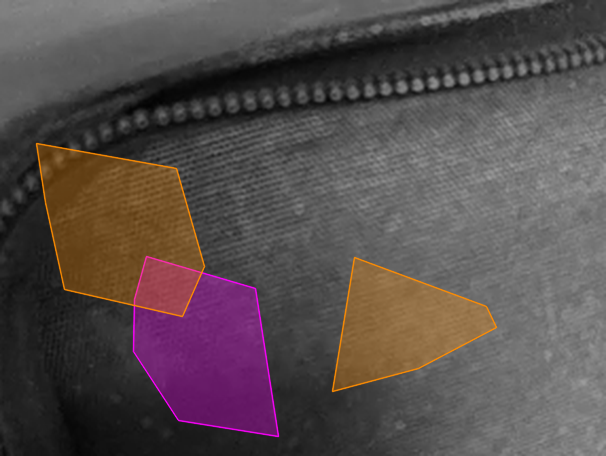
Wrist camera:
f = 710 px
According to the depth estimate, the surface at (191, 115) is 8.7 centimeters from the camera.
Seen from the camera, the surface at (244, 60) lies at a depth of 9.1 centimeters.
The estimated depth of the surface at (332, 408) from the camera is 9.0 centimeters.
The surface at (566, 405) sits 9.3 centimeters from the camera.
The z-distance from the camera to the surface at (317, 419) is 9.0 centimeters.
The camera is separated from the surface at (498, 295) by 9.2 centimeters.
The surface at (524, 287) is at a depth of 9.2 centimeters.
